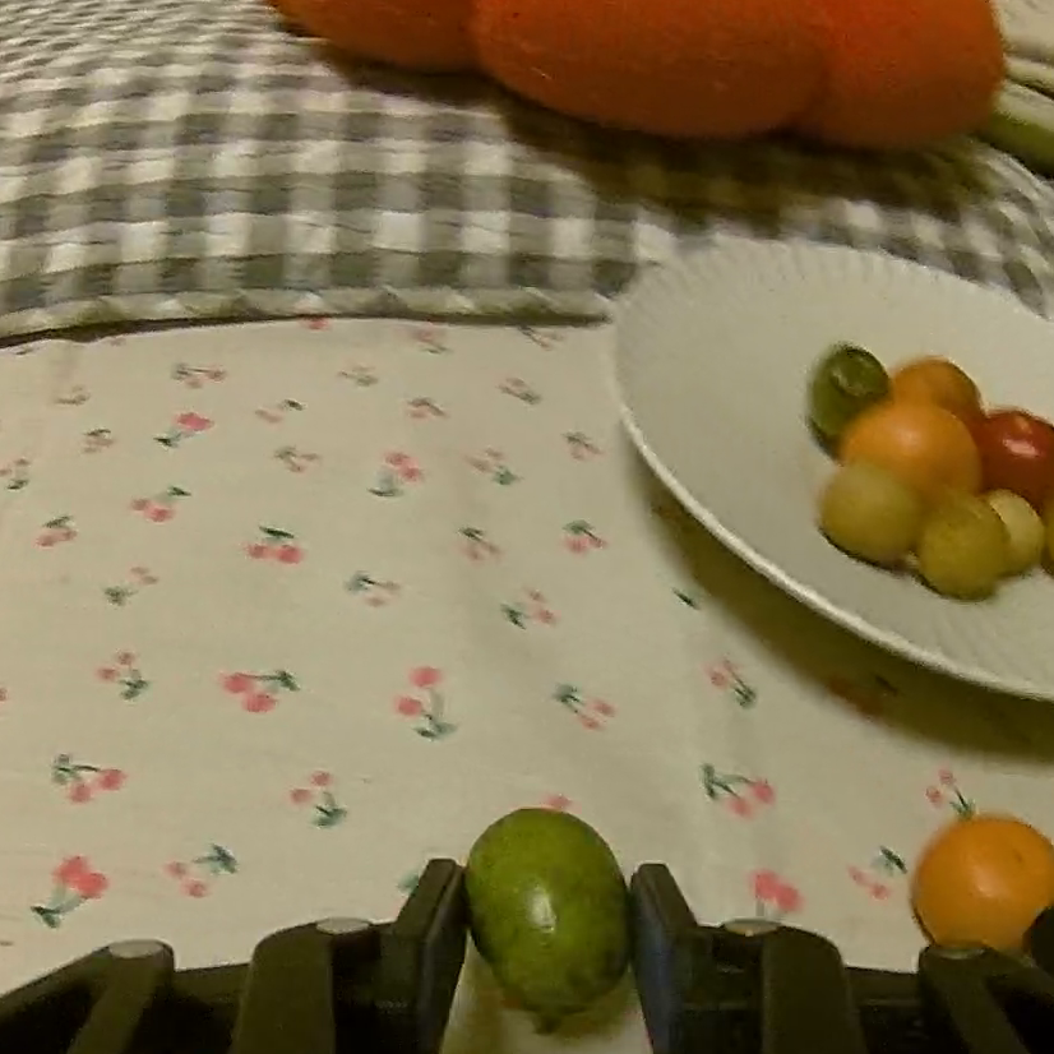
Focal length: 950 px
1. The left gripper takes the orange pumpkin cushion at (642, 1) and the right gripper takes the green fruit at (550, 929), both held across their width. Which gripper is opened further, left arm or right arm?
left arm
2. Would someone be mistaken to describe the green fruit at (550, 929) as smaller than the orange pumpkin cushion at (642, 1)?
no
